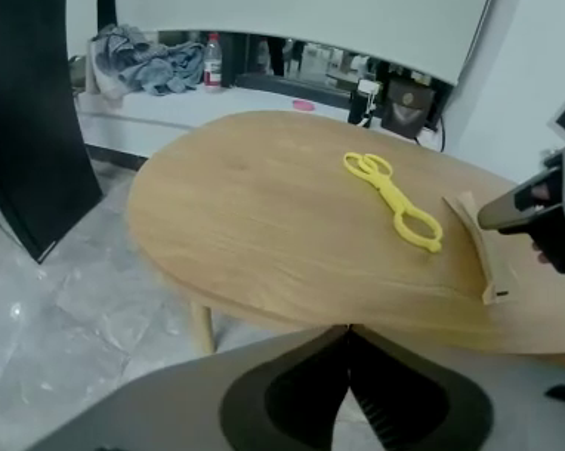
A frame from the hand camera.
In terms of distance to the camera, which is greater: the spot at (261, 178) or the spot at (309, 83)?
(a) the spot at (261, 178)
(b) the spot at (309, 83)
(b)
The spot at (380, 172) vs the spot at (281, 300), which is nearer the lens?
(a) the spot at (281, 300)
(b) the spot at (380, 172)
(a)
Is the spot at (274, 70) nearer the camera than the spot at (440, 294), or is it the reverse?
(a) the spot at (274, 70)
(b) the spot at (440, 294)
(b)
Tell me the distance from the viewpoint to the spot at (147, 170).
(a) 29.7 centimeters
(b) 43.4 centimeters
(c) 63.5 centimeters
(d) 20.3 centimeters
(a)
